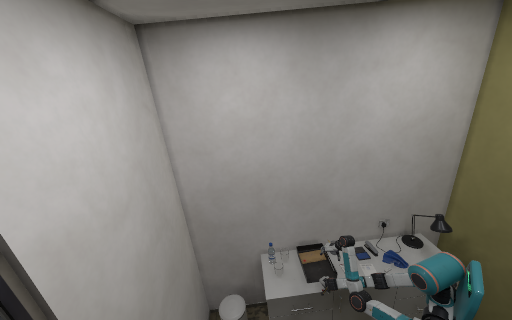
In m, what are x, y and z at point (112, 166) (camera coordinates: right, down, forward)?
(-0.649, 0.029, 0.945)

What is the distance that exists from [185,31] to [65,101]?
0.891m

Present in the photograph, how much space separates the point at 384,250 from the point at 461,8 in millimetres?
1933

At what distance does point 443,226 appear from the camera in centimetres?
160.6

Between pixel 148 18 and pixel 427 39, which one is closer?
pixel 148 18

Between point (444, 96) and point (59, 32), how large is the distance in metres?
2.324

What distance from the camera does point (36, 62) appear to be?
646mm

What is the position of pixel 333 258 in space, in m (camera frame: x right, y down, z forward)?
(0.703, 0.893, 1.895)

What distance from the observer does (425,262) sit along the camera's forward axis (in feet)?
3.355

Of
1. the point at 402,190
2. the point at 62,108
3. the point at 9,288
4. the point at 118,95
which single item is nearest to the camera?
the point at 9,288

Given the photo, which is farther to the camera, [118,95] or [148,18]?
[148,18]

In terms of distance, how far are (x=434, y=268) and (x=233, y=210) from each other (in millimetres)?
1347

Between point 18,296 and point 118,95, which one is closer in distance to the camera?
point 18,296

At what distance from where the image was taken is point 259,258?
2057 mm

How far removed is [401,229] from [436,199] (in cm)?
41.9

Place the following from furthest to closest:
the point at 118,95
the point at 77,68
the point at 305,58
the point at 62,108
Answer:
the point at 305,58 > the point at 118,95 > the point at 77,68 > the point at 62,108

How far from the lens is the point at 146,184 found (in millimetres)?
1231

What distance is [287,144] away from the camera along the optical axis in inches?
65.32

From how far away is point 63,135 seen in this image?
711mm

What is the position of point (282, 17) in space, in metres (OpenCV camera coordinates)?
(0.171, -0.921, 1.350)

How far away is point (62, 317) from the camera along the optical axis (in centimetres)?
63.3

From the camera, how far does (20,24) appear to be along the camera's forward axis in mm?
611

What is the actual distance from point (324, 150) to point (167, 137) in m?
1.233
